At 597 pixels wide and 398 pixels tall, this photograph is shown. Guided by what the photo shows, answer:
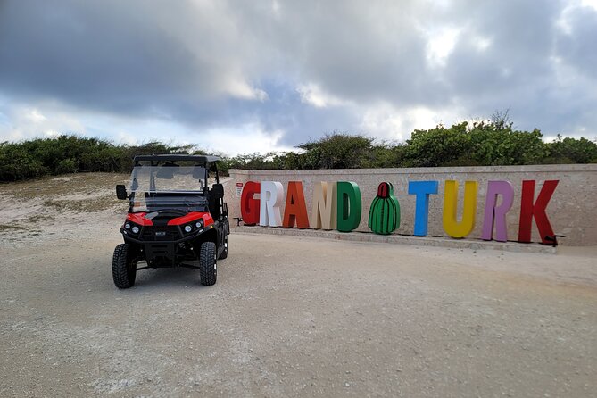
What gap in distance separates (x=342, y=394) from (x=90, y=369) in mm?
2169

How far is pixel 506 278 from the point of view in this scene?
5.97 meters

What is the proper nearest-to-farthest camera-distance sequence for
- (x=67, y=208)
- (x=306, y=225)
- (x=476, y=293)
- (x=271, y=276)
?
(x=476, y=293)
(x=271, y=276)
(x=306, y=225)
(x=67, y=208)

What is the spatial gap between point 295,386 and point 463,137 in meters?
13.7

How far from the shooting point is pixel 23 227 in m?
12.8

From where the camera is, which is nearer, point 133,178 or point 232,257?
point 133,178

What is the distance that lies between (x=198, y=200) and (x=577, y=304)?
5.66 meters

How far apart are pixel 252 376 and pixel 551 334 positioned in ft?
10.2

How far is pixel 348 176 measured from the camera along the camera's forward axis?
1311cm

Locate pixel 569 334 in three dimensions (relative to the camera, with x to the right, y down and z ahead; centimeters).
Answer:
(283, 141, 370)

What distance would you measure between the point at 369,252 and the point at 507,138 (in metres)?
8.61

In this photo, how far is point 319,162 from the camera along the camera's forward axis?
17328 millimetres

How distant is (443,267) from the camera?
6.87 meters

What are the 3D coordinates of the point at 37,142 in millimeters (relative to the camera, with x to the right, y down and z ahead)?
(-17322, -3754, 23500)

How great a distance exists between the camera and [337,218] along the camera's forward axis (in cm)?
1155

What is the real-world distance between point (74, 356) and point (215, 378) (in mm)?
1462

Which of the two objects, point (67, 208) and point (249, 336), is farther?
point (67, 208)

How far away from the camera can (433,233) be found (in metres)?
11.8

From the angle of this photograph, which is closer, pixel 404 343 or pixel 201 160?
pixel 404 343

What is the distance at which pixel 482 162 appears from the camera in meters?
13.5

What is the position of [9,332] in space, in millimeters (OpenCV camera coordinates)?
(-3160, 1458, 3877)

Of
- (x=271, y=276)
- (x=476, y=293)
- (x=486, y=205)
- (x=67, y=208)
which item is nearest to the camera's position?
(x=476, y=293)

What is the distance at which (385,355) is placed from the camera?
3.28 m
